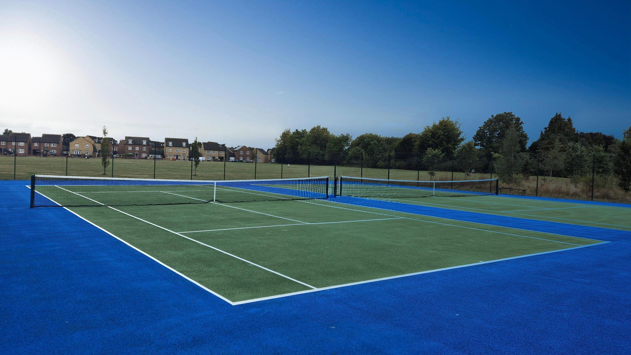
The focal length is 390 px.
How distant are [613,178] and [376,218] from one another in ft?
69.2

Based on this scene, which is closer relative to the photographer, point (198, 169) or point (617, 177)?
point (617, 177)

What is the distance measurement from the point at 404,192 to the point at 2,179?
28566 millimetres

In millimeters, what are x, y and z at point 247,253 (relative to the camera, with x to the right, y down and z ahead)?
(-1375, 1545, 7801)

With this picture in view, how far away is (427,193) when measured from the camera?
27125 mm

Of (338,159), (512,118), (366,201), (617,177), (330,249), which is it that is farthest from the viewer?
(512,118)

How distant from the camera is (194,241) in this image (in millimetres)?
8844

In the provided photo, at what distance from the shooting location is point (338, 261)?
7.37 m

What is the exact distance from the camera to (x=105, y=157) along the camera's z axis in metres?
31.4

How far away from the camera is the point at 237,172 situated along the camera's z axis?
45844 mm

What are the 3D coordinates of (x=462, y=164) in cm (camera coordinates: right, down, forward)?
(1328, -118, 3478)

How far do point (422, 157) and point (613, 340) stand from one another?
129ft

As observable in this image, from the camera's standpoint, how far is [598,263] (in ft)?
26.2

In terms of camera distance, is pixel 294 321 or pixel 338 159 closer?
pixel 294 321

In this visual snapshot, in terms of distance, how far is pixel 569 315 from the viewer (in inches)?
198

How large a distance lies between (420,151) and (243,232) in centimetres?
5476

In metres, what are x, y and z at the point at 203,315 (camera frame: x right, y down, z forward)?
(-1.36, 1.67, 4.67)

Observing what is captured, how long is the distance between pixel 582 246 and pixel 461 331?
740 centimetres

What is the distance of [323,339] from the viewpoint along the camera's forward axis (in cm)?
412

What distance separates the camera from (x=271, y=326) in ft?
14.4

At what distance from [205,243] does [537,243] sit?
27.1 ft

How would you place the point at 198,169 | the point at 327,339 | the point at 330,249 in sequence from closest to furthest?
1. the point at 327,339
2. the point at 330,249
3. the point at 198,169
